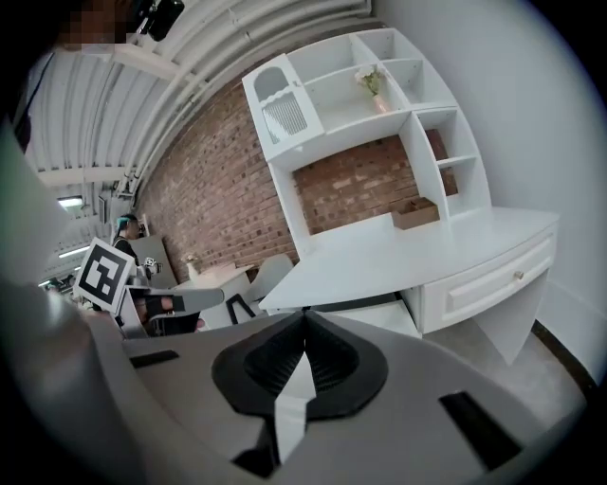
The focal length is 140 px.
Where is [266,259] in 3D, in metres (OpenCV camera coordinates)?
(-0.283, 0.136, 1.050)

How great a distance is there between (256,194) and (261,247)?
424 mm

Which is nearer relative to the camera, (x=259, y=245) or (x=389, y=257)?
(x=389, y=257)

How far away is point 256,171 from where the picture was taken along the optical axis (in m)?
1.015

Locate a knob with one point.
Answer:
[519, 275]

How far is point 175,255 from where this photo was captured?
5.360 ft

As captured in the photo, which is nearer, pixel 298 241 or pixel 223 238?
pixel 298 241

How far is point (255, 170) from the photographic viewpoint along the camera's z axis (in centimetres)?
101.4

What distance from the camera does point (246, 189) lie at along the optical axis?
1.073 metres

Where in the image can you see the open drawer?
(379, 312)

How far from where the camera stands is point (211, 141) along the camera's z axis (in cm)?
107.5

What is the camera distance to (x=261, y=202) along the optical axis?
105.7 cm

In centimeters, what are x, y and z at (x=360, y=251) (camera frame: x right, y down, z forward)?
(22.0, 4.1, 54.1)

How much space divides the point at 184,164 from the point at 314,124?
1.629 meters

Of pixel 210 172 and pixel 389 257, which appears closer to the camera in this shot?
pixel 389 257

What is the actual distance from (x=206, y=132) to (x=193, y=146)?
246mm

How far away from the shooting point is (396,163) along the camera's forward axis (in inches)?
28.95

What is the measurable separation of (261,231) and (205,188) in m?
0.775

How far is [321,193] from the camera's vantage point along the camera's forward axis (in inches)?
35.86
